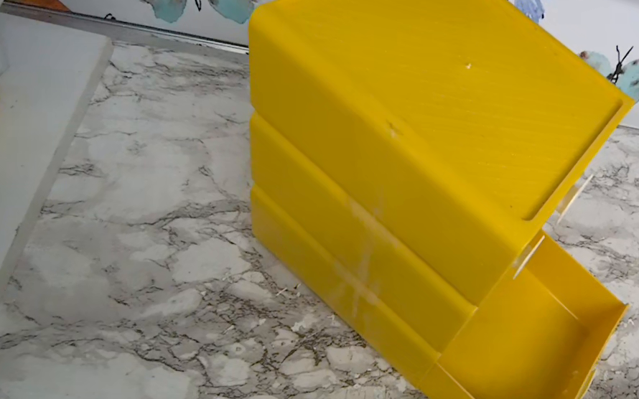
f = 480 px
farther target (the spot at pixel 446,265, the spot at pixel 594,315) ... the spot at pixel 594,315
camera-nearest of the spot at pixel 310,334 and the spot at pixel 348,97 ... the spot at pixel 348,97
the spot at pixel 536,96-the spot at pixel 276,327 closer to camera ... the spot at pixel 536,96
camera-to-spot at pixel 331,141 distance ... 12in
